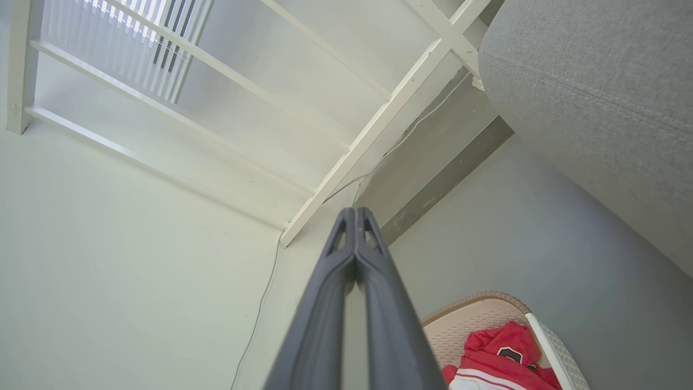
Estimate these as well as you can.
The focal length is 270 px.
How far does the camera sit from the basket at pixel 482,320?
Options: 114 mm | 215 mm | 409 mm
409 mm

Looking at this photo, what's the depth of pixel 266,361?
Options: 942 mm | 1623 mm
942 mm

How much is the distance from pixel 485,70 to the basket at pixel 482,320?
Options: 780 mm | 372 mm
372 mm

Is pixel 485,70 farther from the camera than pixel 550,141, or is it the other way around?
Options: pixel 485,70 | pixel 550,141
pixel 485,70

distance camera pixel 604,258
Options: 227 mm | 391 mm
391 mm

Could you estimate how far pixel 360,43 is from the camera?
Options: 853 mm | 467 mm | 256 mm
853 mm

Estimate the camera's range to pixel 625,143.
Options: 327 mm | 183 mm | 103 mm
183 mm

